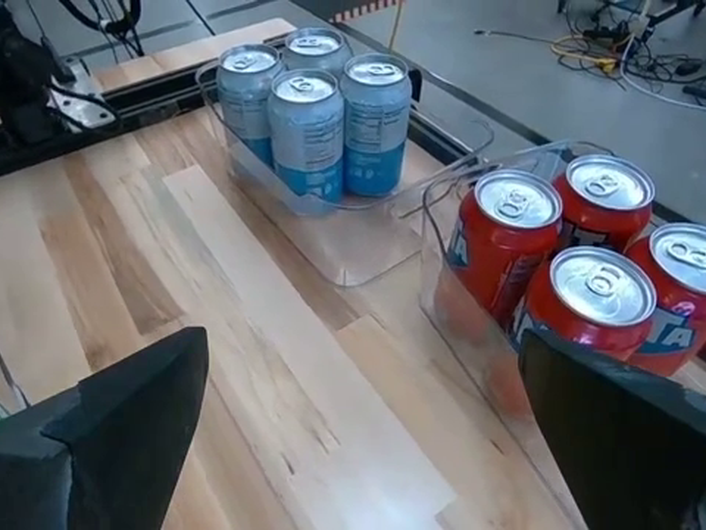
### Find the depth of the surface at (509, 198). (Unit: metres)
Close to 0.314 metres.

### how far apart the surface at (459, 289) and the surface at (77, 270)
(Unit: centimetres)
Looks like 33.9 centimetres.

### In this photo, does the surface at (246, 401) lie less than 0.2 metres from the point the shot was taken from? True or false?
False.

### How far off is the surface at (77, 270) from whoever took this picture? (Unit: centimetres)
The camera is 42.5 centimetres from the surface at (77, 270).

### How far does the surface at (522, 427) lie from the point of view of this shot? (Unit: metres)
0.346 metres or so.

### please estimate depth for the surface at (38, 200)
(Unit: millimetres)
Depth: 486 millimetres.

